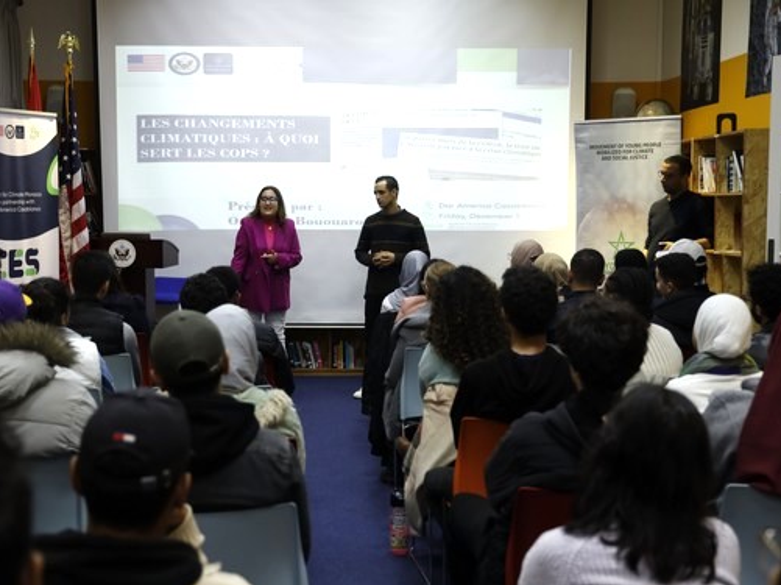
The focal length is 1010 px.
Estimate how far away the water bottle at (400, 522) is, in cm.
428.1
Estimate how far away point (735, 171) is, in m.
6.727
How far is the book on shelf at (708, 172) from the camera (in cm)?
723.0
